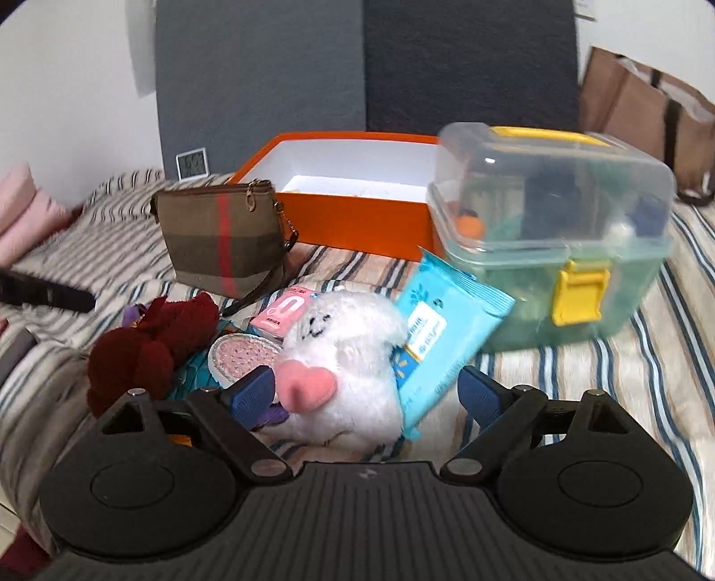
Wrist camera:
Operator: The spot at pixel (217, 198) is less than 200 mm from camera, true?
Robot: No.
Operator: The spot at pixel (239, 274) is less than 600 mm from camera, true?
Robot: Yes.
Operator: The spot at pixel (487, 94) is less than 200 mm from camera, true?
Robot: No.
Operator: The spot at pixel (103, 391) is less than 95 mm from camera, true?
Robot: No.
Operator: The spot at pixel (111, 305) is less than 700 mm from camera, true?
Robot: Yes.
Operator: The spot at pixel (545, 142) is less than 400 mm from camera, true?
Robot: Yes.
